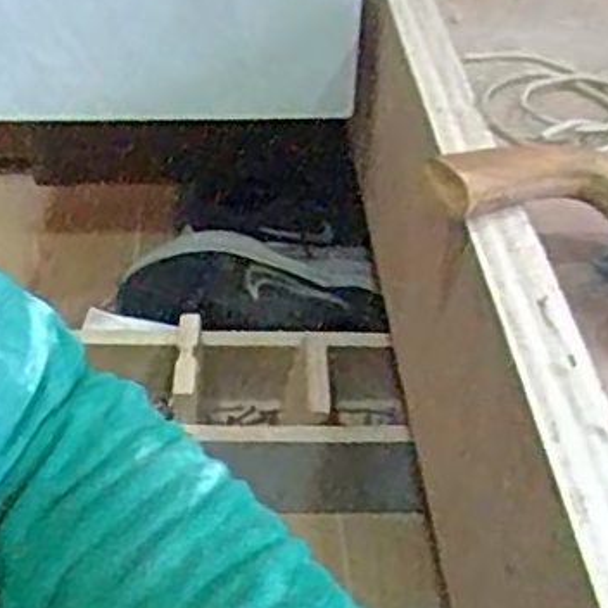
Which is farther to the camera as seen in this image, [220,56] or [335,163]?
[335,163]

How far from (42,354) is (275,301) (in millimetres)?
689

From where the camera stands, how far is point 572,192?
54.7 centimetres

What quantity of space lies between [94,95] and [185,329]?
8.81 inches

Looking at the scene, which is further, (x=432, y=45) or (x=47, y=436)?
(x=432, y=45)

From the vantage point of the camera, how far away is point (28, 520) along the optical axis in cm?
30.6

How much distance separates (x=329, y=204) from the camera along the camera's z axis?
3.468ft

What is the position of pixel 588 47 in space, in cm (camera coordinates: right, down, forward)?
(23.8, -21.5, 85.0)

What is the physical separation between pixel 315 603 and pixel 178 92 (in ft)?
1.957

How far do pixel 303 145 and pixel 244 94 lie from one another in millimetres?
173

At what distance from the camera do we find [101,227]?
126.1 centimetres

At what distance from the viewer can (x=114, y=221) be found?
1.247 m

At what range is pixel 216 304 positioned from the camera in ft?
3.391

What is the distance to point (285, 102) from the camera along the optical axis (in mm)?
823

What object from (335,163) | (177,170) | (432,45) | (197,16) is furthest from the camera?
(177,170)

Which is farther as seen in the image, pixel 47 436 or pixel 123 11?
pixel 123 11

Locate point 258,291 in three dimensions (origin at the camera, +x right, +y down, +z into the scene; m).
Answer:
(-0.046, -0.013, 1.012)

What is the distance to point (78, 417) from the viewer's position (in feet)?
1.052

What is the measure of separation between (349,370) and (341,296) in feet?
0.282

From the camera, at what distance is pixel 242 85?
82.4cm

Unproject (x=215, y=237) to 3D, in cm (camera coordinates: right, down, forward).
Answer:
(-9.0, -6.7, 102.0)

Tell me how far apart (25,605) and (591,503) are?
21.2cm

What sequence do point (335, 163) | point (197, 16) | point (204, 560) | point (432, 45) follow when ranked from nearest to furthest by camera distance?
point (204, 560), point (432, 45), point (197, 16), point (335, 163)
